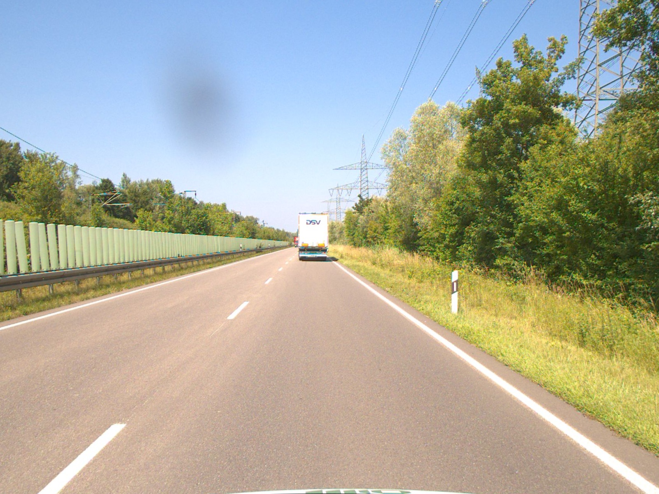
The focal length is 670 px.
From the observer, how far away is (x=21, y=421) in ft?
19.1

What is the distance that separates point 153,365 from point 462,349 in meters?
4.50

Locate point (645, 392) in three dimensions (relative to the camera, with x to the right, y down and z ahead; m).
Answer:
(3.15, 1.39, 6.68)

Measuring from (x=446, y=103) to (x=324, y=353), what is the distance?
37271 mm

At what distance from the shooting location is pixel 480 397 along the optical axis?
6.85 m

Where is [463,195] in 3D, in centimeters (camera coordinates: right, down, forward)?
(636, -232, 3165)

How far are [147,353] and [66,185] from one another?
1955 cm

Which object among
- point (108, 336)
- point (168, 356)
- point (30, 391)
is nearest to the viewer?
point (30, 391)

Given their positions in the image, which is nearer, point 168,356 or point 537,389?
point 537,389

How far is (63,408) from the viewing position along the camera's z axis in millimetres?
6233

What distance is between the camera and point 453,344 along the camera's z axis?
10.4 metres

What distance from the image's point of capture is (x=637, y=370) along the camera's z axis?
8554 mm

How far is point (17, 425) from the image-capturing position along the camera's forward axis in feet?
18.4

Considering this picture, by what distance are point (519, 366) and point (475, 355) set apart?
1.06 m

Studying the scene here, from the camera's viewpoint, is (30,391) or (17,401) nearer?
(17,401)

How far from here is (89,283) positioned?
21499 millimetres

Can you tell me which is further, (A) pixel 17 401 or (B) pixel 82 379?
(B) pixel 82 379

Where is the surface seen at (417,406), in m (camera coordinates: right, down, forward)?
(0.83, 1.46, 6.36)

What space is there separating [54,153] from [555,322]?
20.9 m

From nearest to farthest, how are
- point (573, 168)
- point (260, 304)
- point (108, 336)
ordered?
point (108, 336) < point (260, 304) < point (573, 168)

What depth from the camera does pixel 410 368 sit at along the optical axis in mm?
8350

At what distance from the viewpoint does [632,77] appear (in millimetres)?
13031

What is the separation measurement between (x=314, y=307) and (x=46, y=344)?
24.0 ft
